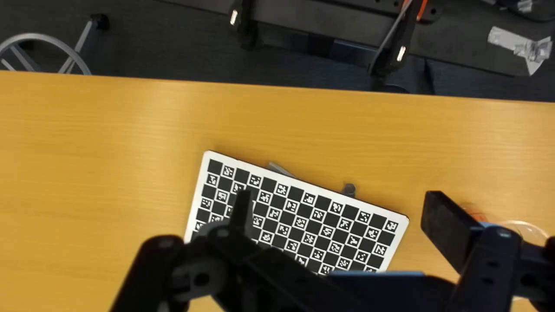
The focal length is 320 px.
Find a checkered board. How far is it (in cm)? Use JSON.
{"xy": [340, 234], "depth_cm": 45.6}
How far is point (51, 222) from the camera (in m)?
0.536
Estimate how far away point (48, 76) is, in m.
0.485
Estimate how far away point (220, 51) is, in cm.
148.9
